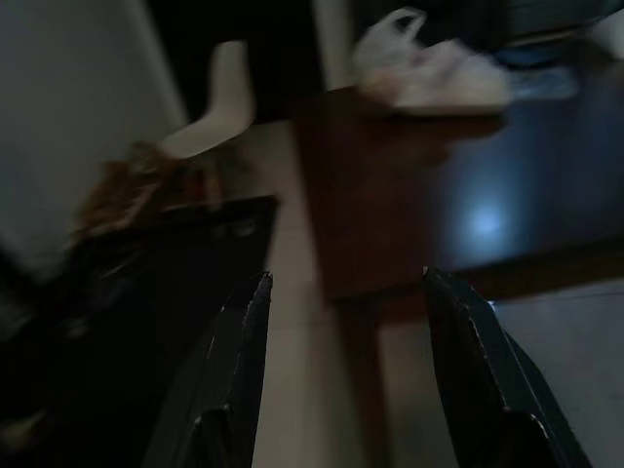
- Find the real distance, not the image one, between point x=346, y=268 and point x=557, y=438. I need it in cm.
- 32 centimeters
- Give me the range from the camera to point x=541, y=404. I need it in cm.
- 7 centimeters
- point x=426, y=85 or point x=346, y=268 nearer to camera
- point x=346, y=268
